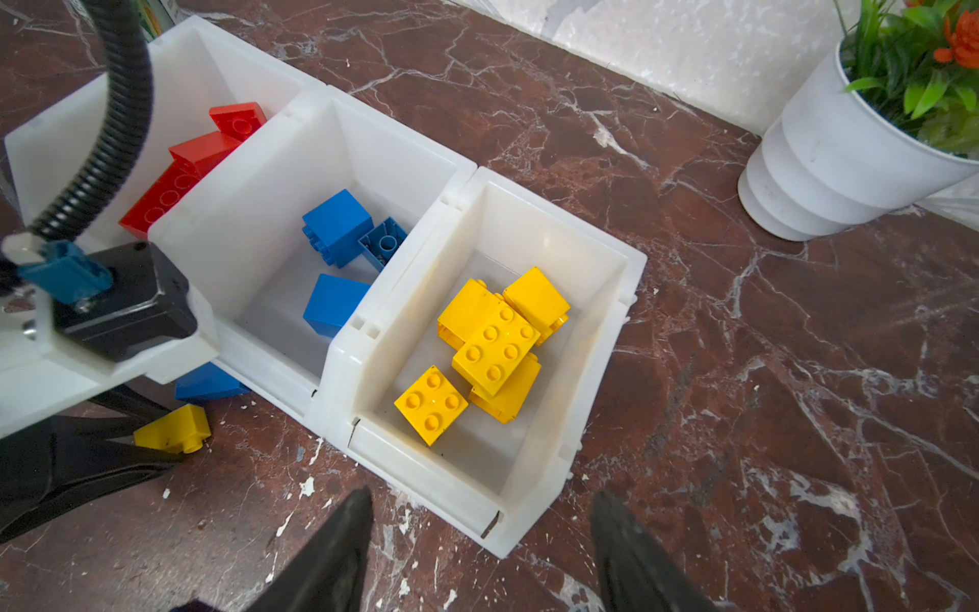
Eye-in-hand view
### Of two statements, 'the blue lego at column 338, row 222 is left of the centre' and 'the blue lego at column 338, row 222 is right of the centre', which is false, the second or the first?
The second

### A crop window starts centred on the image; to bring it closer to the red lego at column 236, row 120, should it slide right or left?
Left

